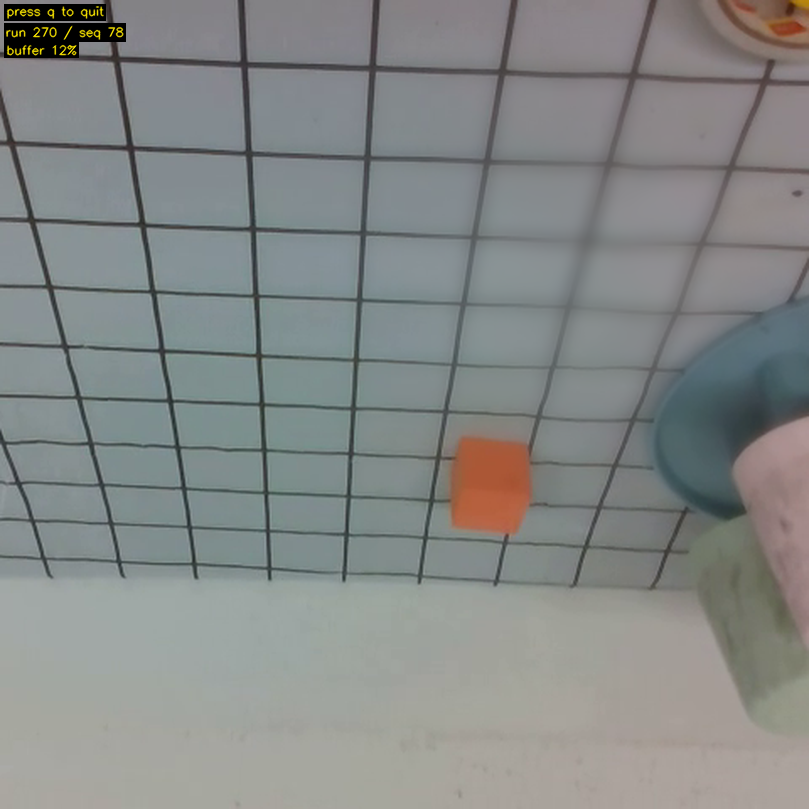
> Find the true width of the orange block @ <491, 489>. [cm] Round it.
4 cm
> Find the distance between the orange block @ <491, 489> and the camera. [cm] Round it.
54 cm
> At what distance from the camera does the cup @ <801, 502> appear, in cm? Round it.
41 cm
